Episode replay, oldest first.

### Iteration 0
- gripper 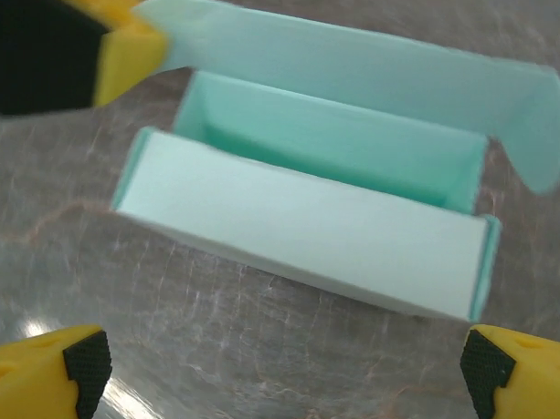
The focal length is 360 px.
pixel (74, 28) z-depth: 12 cm
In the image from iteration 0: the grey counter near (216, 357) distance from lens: 23 cm

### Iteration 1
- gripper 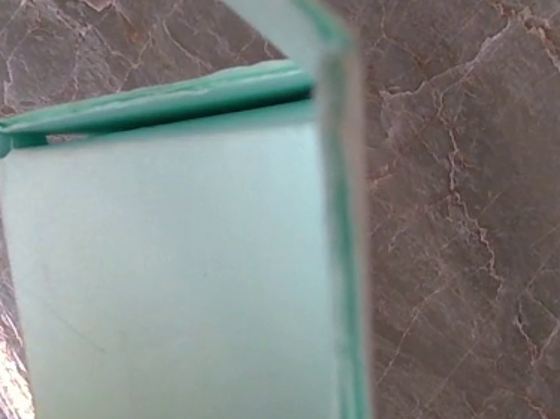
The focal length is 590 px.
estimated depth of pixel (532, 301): 18 cm
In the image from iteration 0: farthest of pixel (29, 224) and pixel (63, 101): pixel (29, 224)
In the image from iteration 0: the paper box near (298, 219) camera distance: 14 cm

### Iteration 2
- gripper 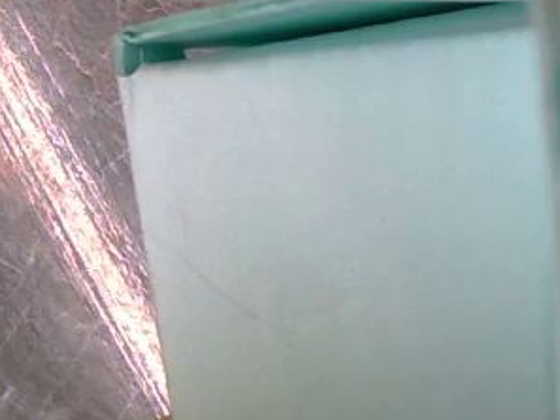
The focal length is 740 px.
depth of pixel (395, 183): 6 cm
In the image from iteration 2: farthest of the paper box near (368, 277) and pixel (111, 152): pixel (111, 152)

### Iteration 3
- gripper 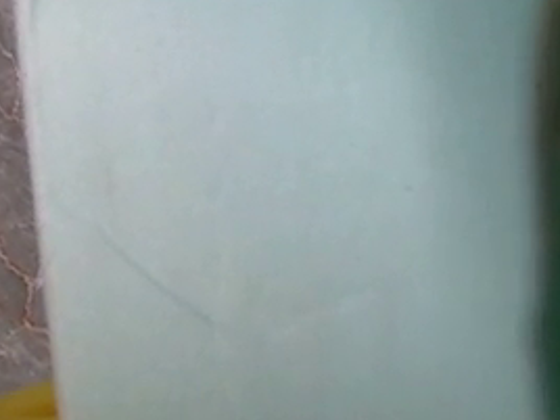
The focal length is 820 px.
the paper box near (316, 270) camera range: 5 cm

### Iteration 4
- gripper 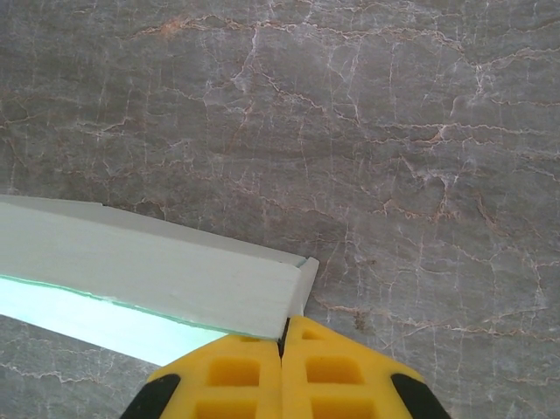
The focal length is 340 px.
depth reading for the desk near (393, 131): 22 cm
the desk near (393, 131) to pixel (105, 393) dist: 25 cm
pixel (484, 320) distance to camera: 20 cm

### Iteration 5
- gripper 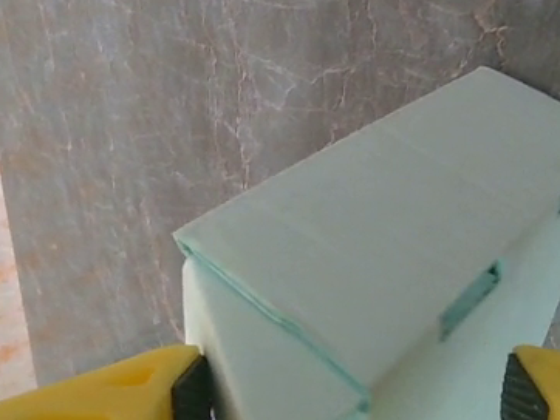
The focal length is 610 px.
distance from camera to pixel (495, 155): 12 cm
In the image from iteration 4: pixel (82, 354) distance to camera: 23 cm
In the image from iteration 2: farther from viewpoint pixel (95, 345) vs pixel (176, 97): pixel (95, 345)
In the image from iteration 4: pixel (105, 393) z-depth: 22 cm
